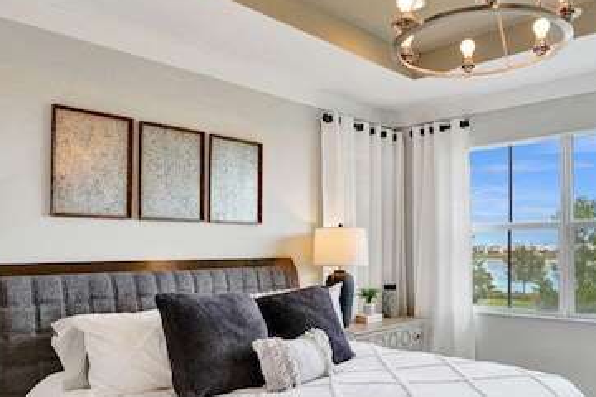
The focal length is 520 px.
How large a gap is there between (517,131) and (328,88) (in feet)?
5.07

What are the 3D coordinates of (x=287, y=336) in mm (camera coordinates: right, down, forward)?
(-50, 701, 2557)

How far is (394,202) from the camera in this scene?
4.69 meters

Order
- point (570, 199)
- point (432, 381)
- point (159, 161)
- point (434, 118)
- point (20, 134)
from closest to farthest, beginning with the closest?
point (432, 381) → point (20, 134) → point (159, 161) → point (570, 199) → point (434, 118)

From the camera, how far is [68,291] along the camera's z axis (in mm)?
2645

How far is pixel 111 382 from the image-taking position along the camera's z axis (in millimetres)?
2140

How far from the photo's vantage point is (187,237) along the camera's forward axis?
327 cm

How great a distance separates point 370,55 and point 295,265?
5.23ft

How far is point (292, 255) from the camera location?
390 centimetres

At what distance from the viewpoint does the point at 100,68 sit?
2954 mm

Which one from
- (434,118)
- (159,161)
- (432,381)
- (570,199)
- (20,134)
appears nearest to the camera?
(432,381)

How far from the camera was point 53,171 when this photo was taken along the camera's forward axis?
8.97 ft

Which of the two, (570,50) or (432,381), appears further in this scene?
(570,50)

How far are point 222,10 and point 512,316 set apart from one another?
3088 millimetres

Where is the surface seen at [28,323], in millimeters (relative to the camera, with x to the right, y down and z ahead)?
(-1266, 599, 2485)

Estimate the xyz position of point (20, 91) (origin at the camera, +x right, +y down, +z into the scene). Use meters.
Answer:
(-1.36, -0.52, 2.68)

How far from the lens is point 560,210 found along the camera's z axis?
3861 millimetres

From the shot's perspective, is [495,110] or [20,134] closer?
[20,134]

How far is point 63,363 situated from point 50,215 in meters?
0.82

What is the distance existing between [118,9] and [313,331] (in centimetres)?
194

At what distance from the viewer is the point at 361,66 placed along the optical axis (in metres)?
3.60

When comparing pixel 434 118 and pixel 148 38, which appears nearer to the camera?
pixel 148 38

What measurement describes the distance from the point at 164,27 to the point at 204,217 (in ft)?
3.73
